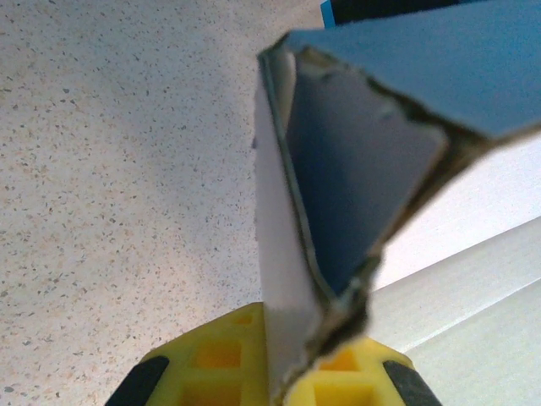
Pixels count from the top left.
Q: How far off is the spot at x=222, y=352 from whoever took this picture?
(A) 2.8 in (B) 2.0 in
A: A
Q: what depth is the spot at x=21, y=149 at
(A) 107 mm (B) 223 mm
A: B
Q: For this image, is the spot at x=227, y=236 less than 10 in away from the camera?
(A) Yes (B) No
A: B
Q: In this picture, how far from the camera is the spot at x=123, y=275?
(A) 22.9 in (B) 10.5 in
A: B
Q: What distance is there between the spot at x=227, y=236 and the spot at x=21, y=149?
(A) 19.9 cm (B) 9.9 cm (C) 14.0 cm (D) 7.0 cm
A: A
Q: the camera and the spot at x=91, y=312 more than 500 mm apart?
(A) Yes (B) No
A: B
